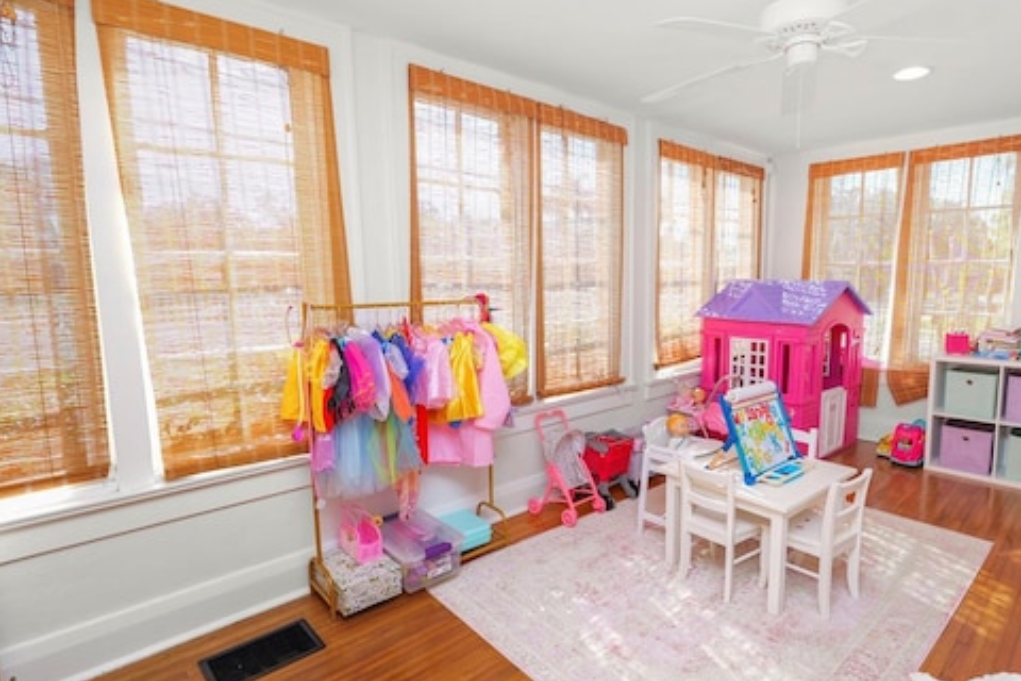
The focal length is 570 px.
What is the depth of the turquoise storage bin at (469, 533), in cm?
300.4
